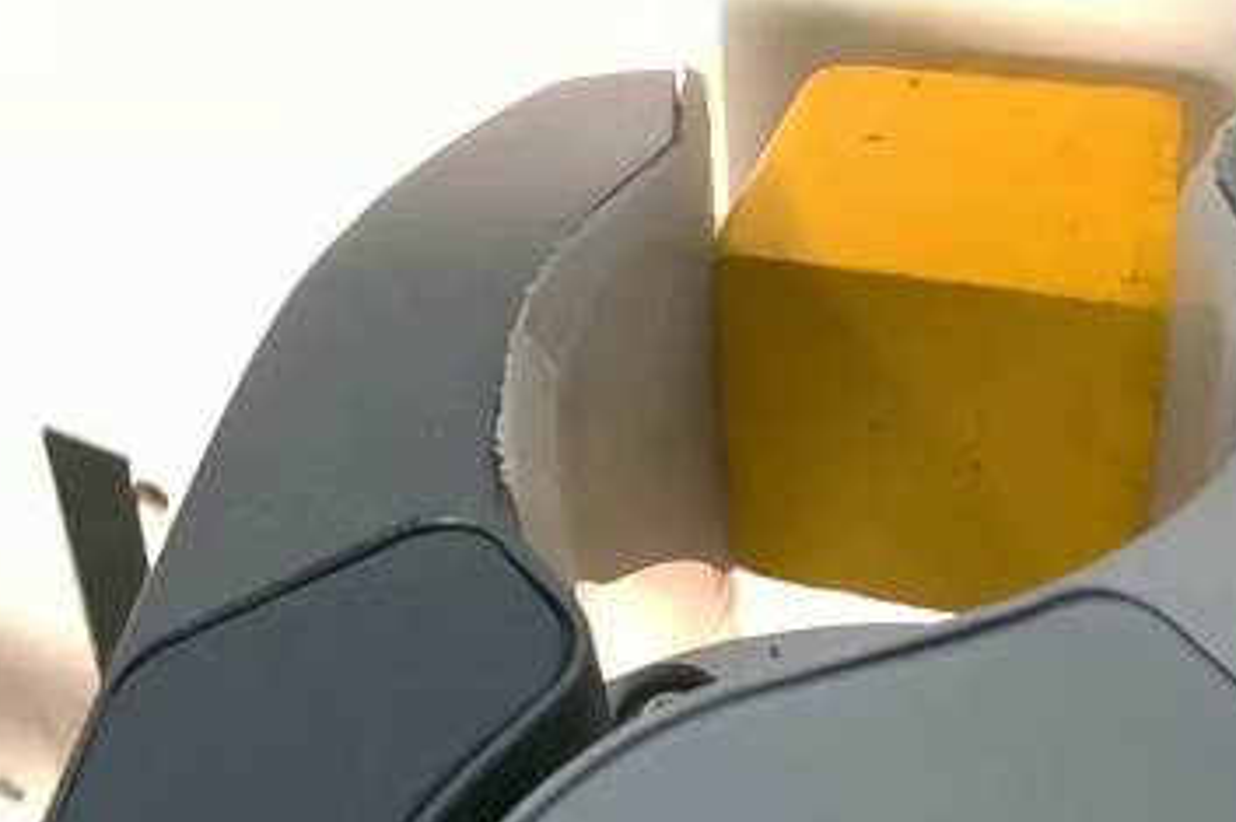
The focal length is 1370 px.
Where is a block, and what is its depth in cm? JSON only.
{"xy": [943, 257], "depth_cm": 11.4}
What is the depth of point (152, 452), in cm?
25.3
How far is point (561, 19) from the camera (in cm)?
17.4
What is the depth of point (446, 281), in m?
0.092
